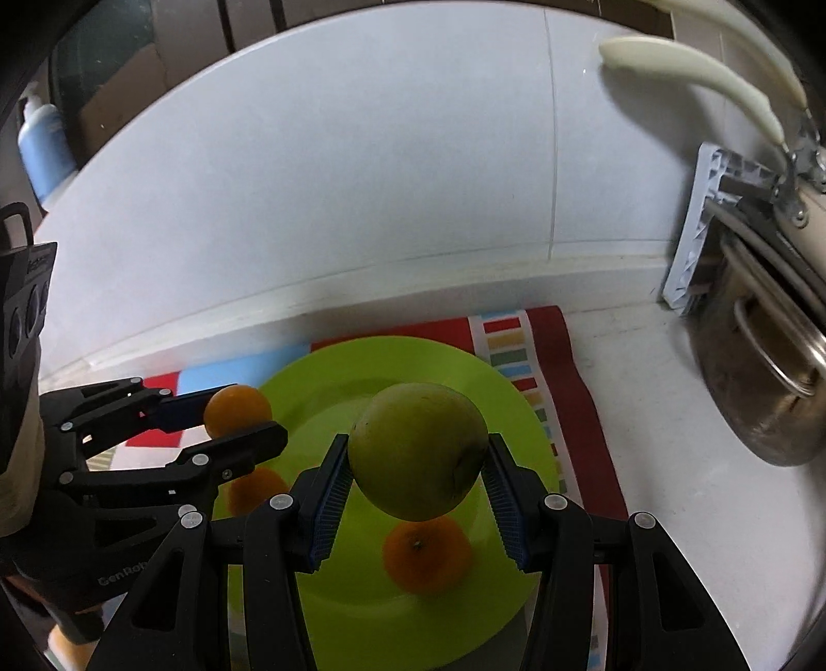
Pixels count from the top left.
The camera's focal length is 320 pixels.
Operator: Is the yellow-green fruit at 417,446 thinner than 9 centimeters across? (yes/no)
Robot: Yes
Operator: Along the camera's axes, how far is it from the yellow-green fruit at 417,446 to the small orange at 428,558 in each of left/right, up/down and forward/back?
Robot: Right 0.5 centimeters, then down 6.0 centimeters, then forward 2.6 centimeters
